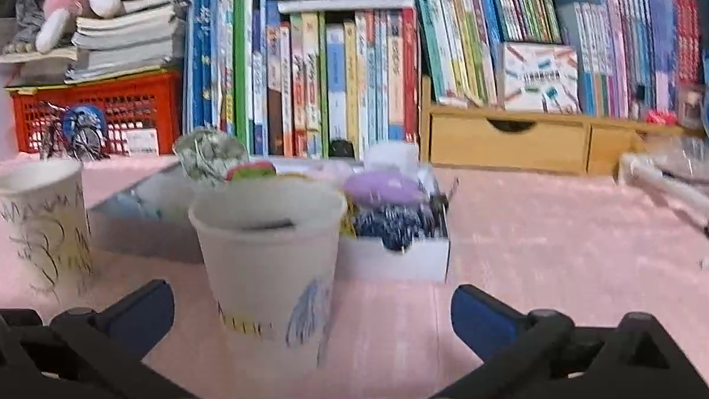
- distance camera the blue-marked cup at x=270, y=268
In millimeters, please.
- 182 millimetres.
- Is the blue-marked cup at x=270, y=268's width under 41 millimetres? Return a boolean.
- False
